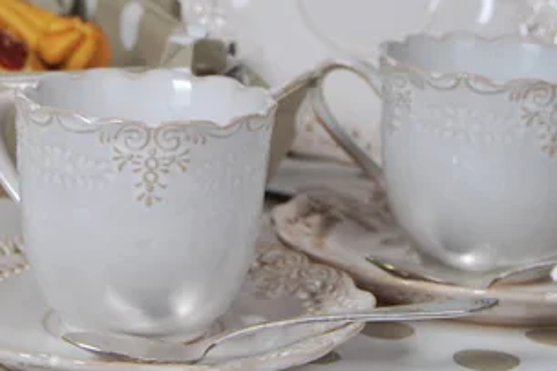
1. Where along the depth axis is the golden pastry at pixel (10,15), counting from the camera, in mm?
Approx. 1014 mm.
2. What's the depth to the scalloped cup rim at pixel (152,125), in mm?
Approx. 684 mm.
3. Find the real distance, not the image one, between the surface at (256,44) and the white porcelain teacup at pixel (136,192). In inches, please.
Approx. 13.5 in.
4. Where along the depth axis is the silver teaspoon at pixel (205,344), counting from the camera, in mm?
Approx. 690 mm.
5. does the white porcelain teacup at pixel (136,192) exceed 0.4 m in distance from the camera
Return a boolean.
True
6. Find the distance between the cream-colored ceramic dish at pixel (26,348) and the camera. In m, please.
Approx. 0.693 m.
